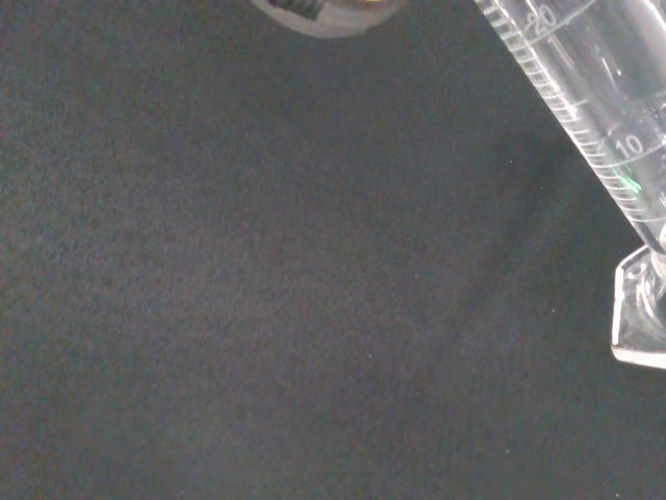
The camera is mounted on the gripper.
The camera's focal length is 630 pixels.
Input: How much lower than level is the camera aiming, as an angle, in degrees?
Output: 74
